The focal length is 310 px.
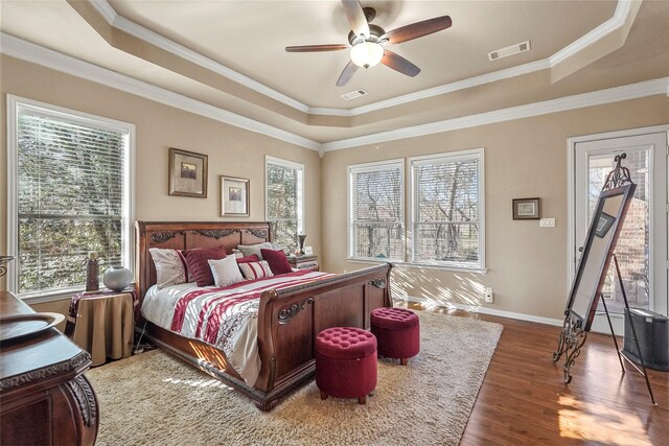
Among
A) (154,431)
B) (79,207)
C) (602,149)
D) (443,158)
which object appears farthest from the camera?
(443,158)

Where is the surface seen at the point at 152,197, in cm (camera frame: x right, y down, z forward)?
(-219, -30, 379)

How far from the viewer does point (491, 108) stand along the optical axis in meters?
4.36

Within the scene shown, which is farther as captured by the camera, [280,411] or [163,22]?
[163,22]

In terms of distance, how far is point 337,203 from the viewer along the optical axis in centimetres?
616

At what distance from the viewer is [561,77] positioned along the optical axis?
11.3 ft

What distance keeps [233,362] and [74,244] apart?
88.3 inches

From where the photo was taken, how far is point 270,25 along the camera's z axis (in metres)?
2.97

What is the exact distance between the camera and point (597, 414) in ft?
7.36

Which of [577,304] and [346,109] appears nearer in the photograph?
[577,304]

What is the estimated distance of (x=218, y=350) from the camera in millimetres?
2578

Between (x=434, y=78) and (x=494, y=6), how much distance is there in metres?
1.34

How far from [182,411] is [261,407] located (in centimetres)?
57

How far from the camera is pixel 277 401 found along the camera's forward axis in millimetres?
2328

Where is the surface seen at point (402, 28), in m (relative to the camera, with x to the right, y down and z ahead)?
(0.54, -1.55, 2.50)

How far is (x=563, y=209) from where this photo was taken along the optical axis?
4070mm

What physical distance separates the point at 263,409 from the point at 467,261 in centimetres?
370

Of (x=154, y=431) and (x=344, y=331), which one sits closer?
(x=154, y=431)

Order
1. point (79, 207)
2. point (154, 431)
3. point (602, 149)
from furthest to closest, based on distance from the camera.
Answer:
point (602, 149), point (79, 207), point (154, 431)

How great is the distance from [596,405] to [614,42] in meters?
3.12

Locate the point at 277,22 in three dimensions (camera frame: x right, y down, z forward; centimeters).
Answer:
(-53, -186, 293)

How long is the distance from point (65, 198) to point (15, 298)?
4.93ft

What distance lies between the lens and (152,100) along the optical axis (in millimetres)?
3781
